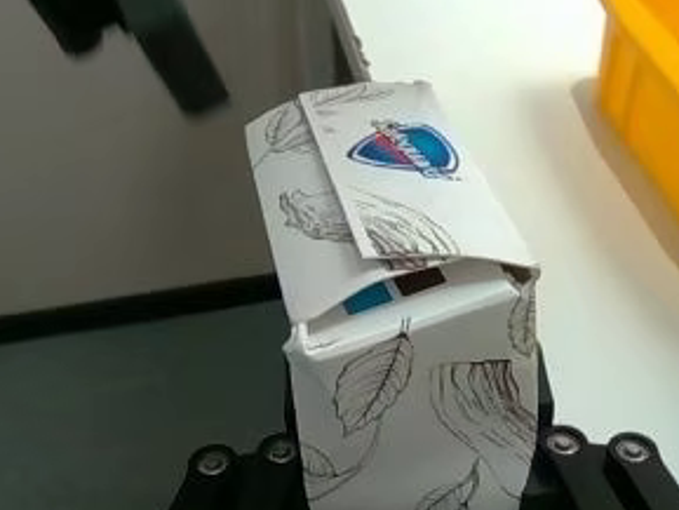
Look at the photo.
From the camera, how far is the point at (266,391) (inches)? 48.0
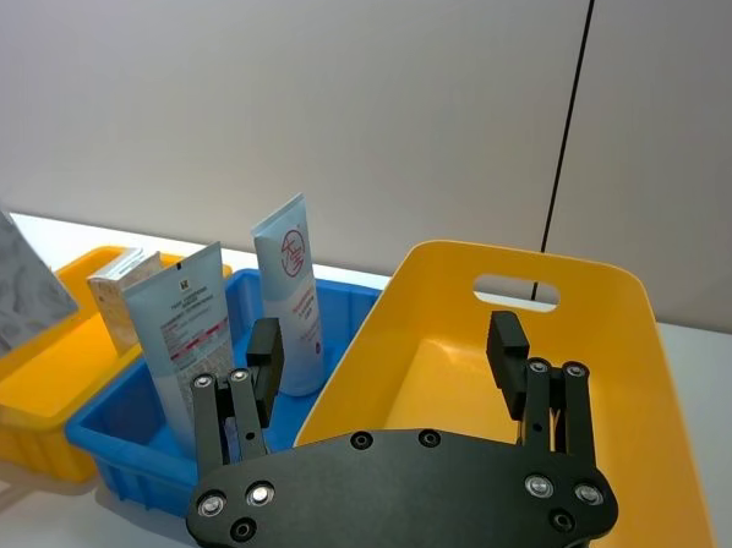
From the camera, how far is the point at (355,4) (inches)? 18.2
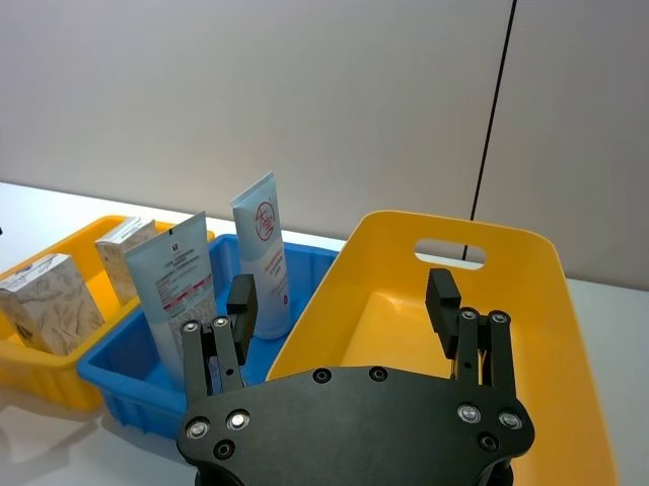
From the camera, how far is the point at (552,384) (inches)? 11.4
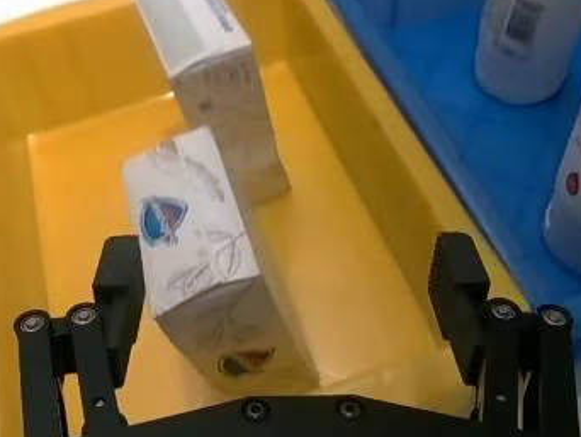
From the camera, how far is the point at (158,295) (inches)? 7.6
